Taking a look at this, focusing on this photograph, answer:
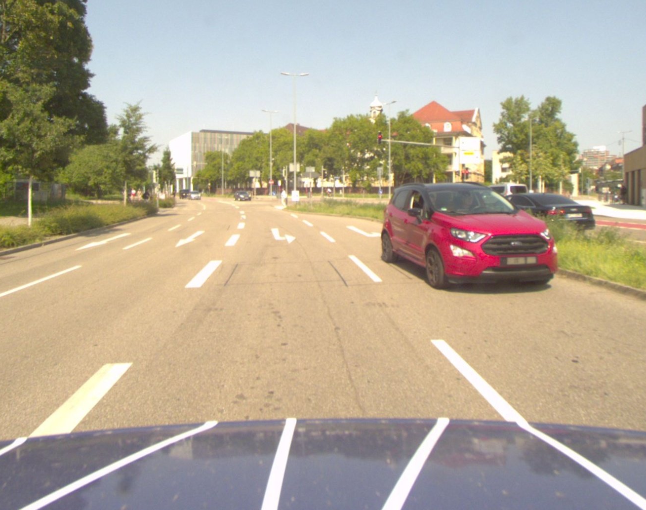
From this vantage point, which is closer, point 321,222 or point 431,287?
point 431,287

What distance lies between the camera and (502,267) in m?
6.49

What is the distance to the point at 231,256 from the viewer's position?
38.1 ft

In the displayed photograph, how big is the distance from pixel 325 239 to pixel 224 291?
734cm

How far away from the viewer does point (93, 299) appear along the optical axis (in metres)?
7.15

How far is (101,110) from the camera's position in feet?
86.9

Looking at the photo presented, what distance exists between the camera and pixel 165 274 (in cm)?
929

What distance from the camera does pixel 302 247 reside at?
13162 millimetres

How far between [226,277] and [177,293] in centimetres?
141

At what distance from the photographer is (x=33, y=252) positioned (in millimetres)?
13167

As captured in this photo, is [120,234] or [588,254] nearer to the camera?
[588,254]

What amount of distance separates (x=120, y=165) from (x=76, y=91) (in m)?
4.78

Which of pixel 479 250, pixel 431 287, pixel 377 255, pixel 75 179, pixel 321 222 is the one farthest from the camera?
pixel 75 179

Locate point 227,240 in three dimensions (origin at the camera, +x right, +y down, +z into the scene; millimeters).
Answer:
(-3327, -524, 15233)

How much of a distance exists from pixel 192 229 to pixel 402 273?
41.6 feet

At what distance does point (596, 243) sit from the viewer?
33.1 ft

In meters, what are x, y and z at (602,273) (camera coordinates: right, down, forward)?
(4.14, 0.23, 7.15)

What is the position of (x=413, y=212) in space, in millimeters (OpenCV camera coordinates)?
(1693, -840, 8713)

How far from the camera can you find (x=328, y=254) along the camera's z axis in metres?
11.6

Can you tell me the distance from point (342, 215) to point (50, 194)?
88.4 feet

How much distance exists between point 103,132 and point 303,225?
53.2 feet

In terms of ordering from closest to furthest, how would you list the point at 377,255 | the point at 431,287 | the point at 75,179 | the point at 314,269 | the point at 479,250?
the point at 479,250 → the point at 431,287 → the point at 314,269 → the point at 377,255 → the point at 75,179
